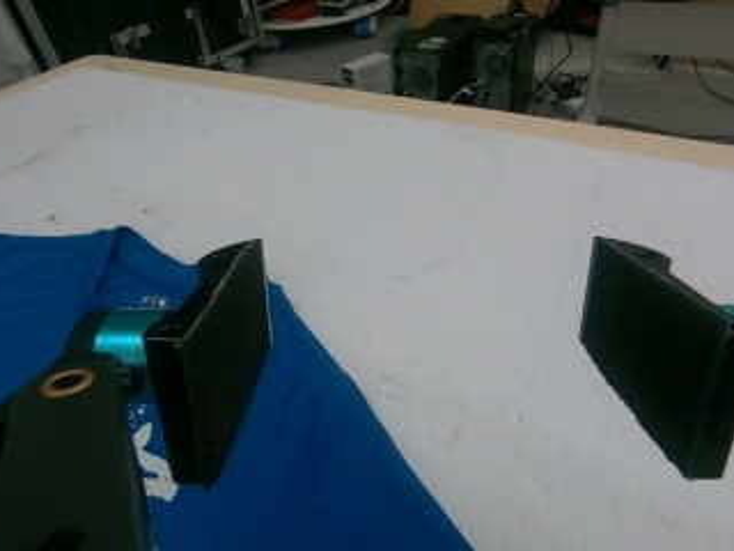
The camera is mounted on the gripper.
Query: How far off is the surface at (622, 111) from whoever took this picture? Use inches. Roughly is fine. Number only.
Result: 72
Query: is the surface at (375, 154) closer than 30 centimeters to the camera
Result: No
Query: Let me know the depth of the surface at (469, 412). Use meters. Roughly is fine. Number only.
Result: 0.23
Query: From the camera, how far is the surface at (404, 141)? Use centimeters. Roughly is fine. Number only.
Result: 42
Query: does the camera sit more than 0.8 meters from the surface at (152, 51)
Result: Yes
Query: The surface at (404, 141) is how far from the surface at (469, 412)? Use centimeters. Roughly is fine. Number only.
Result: 26
